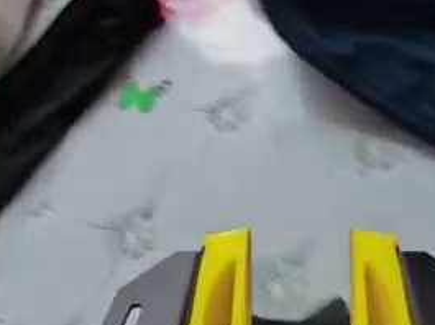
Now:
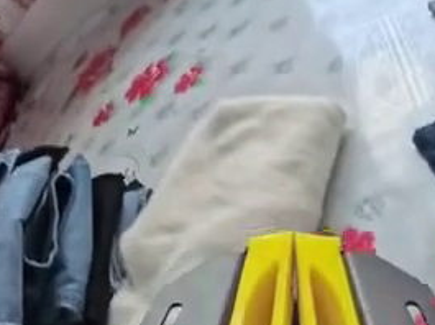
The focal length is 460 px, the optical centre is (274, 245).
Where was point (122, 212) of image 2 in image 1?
out of view
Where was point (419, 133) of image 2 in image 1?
out of view
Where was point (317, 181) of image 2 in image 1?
out of view
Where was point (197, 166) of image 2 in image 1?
out of view
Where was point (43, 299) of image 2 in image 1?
out of view
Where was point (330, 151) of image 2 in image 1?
out of view
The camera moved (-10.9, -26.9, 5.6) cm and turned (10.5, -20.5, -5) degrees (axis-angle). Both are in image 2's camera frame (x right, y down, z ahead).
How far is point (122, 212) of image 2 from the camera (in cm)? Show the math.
Match in image 1: out of view, so can't triangulate
Estimated depth ≈ 66.9 cm
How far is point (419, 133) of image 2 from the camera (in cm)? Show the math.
Match in image 1: out of view, so can't triangulate
Estimated depth ≈ 52.7 cm
